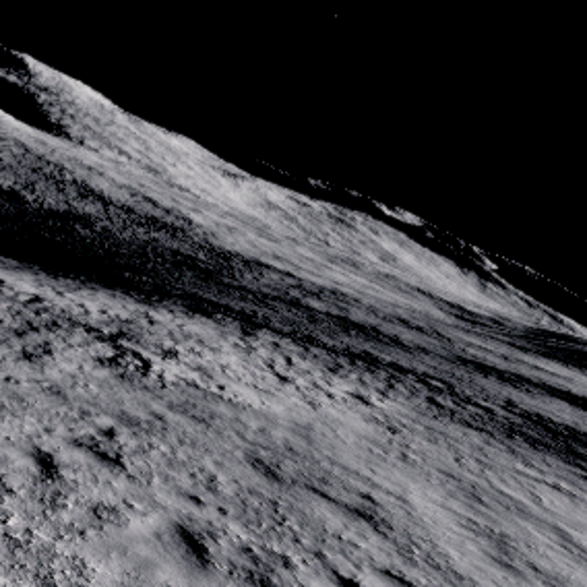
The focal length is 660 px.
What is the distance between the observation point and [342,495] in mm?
11339

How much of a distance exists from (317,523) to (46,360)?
7.50 meters

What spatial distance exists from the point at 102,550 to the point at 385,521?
550 cm

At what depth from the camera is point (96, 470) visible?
8.55 metres

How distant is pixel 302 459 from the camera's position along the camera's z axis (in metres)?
12.8

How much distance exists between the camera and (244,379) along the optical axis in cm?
2044

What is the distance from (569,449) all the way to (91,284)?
2956cm

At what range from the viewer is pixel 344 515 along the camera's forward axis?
403 inches

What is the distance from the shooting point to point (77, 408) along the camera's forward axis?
11.2m

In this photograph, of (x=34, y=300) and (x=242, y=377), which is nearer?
(x=242, y=377)

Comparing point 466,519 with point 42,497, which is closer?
point 42,497

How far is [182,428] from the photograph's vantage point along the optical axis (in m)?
12.1

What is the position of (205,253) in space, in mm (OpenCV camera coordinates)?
(-10617, -4767, 79382)

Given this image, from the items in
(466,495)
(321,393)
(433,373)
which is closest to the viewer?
(466,495)

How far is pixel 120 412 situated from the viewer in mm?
11842

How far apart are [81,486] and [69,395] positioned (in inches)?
167

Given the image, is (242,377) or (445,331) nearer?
(242,377)

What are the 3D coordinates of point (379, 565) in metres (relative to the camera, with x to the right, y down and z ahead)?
(1.11, 3.54, 8.68)

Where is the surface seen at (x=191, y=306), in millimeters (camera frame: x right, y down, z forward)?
(-6422, 884, 41304)

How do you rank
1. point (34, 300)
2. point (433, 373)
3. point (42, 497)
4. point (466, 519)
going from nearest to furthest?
1. point (42, 497)
2. point (466, 519)
3. point (34, 300)
4. point (433, 373)

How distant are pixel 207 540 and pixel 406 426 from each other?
1461cm

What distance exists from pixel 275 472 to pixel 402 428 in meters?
10.1

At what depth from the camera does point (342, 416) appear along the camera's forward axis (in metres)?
19.4
